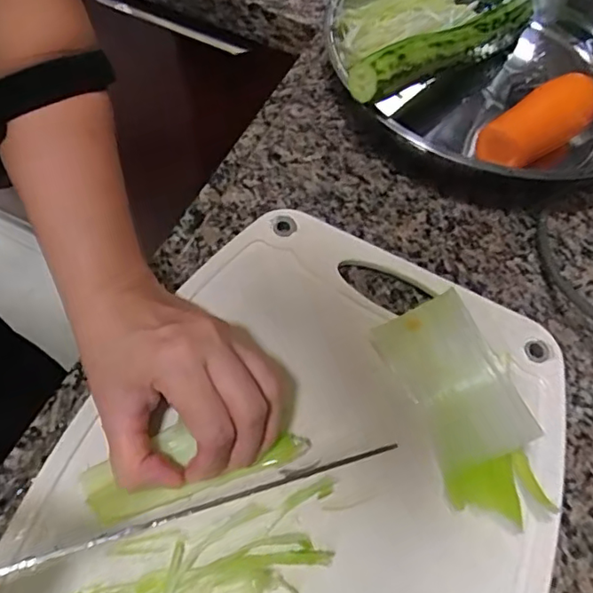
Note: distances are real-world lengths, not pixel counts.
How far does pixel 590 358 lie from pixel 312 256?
19.4 centimetres

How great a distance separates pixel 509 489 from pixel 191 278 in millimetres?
225

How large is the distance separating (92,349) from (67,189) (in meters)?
0.093

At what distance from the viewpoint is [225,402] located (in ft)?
0.919

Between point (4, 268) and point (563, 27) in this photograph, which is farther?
point (4, 268)

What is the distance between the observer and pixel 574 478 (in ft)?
1.134

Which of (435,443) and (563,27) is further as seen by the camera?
(563,27)

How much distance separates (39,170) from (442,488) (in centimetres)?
28.6

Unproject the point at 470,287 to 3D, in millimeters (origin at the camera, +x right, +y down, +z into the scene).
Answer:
(121, -7, 402)

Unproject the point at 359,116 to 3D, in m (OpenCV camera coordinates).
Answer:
(0.052, -0.151, 0.473)

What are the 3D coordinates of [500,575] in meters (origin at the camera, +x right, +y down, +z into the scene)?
(0.104, 0.142, 0.304)

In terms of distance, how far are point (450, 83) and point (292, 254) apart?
0.249 metres

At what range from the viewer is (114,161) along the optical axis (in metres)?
0.329

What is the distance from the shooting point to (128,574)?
0.934 ft

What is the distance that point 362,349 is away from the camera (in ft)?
1.196

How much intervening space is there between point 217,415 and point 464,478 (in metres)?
0.141

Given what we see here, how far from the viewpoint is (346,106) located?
477 millimetres

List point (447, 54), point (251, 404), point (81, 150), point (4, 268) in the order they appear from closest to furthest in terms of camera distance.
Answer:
point (251, 404) < point (81, 150) < point (447, 54) < point (4, 268)

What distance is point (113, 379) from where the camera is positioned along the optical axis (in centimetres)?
29.5

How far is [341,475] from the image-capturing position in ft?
1.068

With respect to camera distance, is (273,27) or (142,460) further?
(273,27)

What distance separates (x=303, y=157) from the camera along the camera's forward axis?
446 mm

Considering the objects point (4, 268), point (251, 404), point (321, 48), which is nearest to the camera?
point (251, 404)
